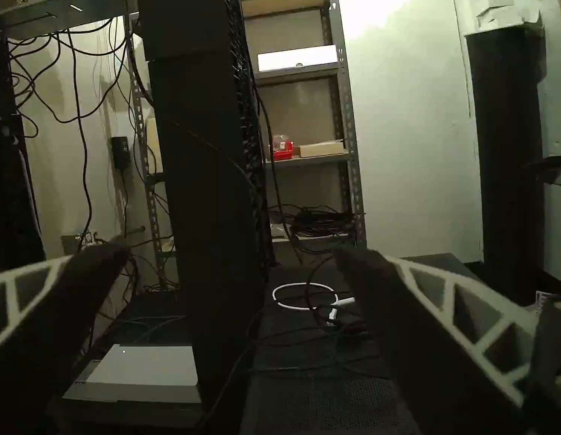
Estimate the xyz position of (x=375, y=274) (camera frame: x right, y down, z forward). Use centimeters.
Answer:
(2.5, 1.5, 10.1)

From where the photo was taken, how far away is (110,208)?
1665 millimetres

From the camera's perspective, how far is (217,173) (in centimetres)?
57.7

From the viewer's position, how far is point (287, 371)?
41.5 cm

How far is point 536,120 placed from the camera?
1.56m

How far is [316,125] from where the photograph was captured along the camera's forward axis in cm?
179.4

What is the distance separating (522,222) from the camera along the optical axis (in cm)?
166.6

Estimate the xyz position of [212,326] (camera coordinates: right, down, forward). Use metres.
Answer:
(-0.112, 0.189, 0.639)

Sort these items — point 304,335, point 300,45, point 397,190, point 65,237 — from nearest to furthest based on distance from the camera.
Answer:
1. point 304,335
2. point 65,237
3. point 300,45
4. point 397,190

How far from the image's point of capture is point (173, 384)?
0.90m

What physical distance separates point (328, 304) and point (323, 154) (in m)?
1.06

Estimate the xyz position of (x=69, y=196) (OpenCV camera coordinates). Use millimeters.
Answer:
(-814, -61, 1329)

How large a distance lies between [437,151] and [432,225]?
1.235ft

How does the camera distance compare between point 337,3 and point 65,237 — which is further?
point 337,3

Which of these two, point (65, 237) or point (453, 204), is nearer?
point (65, 237)

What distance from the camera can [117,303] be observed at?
153.8cm

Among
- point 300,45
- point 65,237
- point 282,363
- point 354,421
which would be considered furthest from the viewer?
point 300,45

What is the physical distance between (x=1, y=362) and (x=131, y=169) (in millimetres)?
1934

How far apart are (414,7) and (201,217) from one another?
1.67 meters

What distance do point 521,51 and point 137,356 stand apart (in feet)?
6.12

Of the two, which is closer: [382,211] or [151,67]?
[151,67]

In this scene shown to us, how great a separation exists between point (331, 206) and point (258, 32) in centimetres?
93.3

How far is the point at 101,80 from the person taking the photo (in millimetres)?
1523
